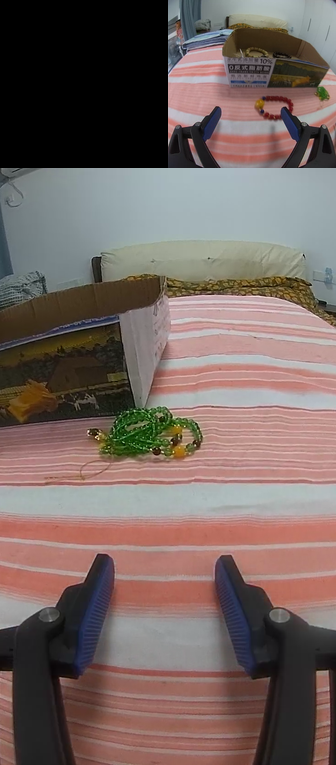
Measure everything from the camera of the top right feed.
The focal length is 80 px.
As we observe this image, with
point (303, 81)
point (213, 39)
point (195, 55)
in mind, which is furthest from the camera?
point (213, 39)

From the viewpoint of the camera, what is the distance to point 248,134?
114 millimetres

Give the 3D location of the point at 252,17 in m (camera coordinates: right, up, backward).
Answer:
(0.033, 1.767, -1.558)

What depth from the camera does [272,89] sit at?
0.182 metres

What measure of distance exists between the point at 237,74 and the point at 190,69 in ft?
0.657

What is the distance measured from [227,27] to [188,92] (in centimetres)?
230.9

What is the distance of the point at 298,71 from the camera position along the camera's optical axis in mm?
147

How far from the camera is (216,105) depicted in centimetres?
14.4

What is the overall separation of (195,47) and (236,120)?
0.441m

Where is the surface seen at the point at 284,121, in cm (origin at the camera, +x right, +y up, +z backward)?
(4.4, -4.9, -9.3)

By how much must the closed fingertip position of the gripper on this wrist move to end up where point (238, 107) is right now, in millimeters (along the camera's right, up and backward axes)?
(-22, -8, -17)

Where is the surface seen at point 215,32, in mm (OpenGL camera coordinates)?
(-247, 358, -422)

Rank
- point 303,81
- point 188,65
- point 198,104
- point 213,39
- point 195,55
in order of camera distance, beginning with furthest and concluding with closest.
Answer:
1. point 213,39
2. point 195,55
3. point 188,65
4. point 303,81
5. point 198,104

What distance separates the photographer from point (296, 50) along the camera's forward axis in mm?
300

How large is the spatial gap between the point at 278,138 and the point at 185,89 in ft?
0.807

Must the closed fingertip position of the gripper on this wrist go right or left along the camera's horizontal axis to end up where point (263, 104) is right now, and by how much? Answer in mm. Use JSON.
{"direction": "right", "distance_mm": 24}

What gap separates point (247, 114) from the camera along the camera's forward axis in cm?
13.8

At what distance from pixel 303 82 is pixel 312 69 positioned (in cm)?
4.5

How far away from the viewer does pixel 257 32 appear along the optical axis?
0.248 meters

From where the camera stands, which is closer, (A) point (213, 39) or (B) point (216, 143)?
(B) point (216, 143)

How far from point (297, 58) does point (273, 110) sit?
11.16 inches

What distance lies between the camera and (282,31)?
1.765 meters

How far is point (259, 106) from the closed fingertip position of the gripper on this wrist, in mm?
21

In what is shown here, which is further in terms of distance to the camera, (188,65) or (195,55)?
(195,55)

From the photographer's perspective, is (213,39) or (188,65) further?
(213,39)

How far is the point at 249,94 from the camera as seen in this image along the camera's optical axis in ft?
0.553

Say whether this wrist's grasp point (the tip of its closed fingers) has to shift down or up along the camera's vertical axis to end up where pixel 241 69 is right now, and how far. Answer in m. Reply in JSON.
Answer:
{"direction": "up", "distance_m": 0.063}
